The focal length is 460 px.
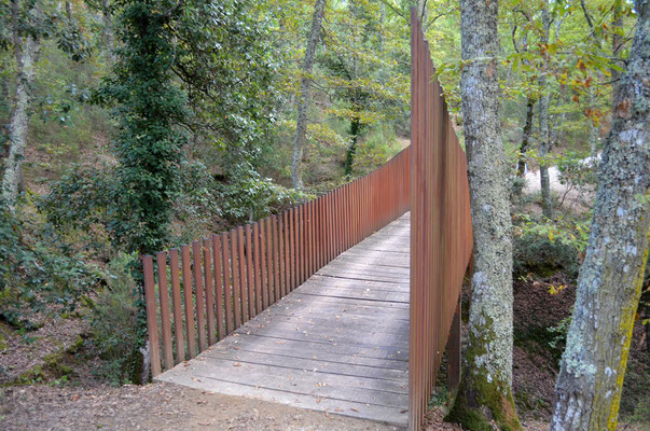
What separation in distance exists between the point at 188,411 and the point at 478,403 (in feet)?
8.58

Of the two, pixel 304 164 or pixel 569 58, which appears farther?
pixel 304 164

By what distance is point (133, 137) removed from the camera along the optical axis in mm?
5676

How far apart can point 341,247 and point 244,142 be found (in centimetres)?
289

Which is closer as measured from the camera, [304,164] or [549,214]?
[549,214]

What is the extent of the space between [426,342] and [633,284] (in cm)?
152

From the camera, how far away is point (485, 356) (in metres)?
4.32

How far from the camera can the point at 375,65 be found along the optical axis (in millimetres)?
16984

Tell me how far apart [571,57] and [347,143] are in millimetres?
11946

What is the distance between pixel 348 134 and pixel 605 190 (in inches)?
630

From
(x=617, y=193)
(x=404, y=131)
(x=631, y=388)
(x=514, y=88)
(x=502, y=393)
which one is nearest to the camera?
(x=617, y=193)

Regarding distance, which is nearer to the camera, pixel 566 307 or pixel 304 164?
pixel 566 307

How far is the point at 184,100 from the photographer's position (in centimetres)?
575

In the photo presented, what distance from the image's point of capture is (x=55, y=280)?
174 inches

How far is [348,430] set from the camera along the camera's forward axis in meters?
3.35

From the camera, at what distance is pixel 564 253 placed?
497 inches

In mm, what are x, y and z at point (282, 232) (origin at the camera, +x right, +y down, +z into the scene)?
(-587, 233, 6391)

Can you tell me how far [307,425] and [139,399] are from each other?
4.70 ft

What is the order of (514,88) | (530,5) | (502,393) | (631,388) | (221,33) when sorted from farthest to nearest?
1. (530,5)
2. (631,388)
3. (514,88)
4. (221,33)
5. (502,393)

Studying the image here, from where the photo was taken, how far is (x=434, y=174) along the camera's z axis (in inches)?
151

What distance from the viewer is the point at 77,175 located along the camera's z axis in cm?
573

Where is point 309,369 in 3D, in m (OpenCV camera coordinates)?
(-0.14, 1.45, 4.31)

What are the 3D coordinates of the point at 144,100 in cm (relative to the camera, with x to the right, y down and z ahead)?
(-222, -141, 563)
